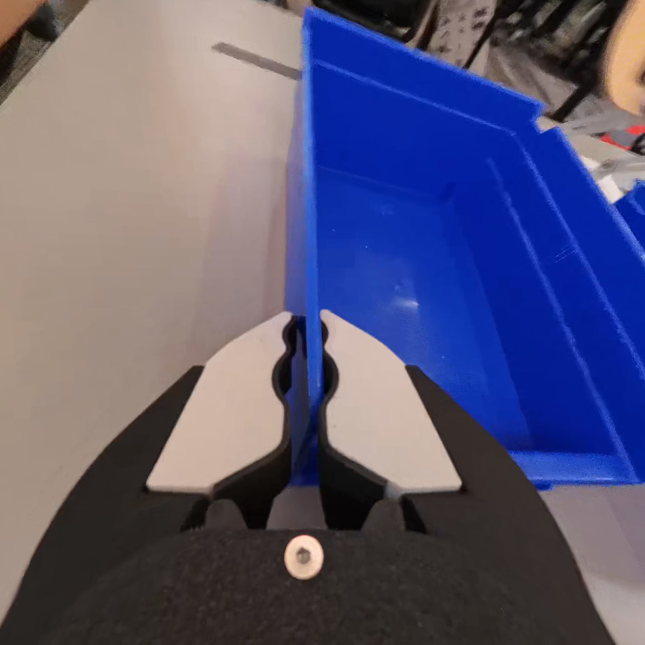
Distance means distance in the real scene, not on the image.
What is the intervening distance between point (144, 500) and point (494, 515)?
6.6 cm

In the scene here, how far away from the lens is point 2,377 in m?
0.146

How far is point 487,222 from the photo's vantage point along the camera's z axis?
0.951 ft

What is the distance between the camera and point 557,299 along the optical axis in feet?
0.748

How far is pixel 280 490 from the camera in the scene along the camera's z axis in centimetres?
7.3

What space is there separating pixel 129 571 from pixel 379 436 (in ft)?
0.171

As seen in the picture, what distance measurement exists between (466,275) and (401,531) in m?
0.272

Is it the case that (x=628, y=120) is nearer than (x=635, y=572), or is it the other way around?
(x=635, y=572)

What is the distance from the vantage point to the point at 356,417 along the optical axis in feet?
0.253

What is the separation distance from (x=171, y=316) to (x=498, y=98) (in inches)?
12.04

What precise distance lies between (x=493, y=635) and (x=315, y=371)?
7.4 cm

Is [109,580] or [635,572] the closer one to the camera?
[109,580]

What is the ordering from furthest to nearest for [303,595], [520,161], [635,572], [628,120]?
[628,120] > [520,161] > [635,572] > [303,595]

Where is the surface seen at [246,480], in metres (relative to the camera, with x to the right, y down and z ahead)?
(-0.016, 0.033, 0.063)

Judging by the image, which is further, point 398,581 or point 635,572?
point 635,572

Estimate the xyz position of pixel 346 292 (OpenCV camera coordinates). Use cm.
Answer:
(1.7, -2.1, 24.0)

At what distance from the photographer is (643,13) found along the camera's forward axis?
0.941 ft

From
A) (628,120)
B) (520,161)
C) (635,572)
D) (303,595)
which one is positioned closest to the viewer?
(303,595)

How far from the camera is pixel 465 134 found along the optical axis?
291mm

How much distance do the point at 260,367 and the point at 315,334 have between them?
0.081ft

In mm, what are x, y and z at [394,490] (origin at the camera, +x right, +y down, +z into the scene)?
(14, 34, 61)

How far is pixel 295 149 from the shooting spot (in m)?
0.207

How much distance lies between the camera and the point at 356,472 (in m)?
0.065
